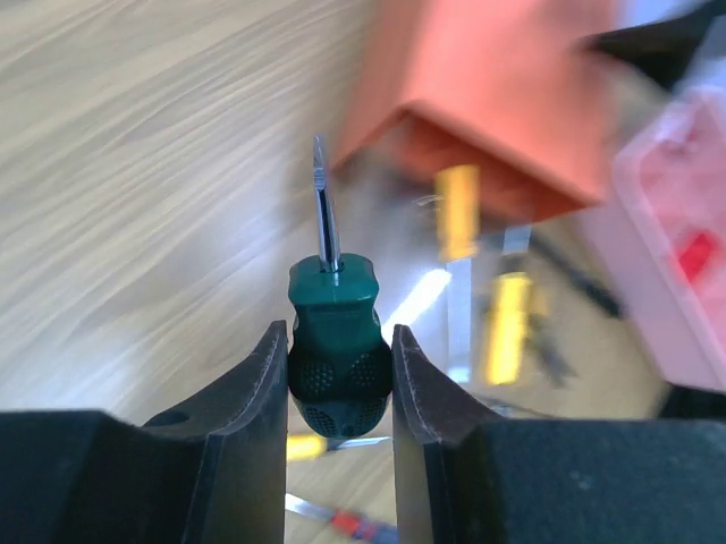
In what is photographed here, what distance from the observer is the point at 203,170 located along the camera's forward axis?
0.343 metres

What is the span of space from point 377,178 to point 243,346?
191mm

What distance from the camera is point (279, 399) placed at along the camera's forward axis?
8.4cm

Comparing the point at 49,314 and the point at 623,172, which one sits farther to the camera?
the point at 623,172

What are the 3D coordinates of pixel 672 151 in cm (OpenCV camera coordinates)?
(37.3, -15.4, 53.5)

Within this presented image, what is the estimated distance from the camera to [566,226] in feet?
1.687

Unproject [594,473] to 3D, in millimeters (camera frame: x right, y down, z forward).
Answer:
(16, 14, 32)

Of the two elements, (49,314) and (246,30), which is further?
(246,30)

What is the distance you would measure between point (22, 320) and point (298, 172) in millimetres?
223

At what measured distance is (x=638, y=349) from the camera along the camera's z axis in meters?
0.545

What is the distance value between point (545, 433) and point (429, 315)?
0.388 m

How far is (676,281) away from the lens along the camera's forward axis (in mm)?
447

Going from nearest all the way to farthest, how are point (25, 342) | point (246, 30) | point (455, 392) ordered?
point (455, 392) < point (25, 342) < point (246, 30)

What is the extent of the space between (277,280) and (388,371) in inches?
9.77

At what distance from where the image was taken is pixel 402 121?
0.961ft

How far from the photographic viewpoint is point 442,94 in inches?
10.60

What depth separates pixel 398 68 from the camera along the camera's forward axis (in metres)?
0.289

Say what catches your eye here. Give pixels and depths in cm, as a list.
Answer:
- stubby green screwdriver (331, 329): 12.3 cm
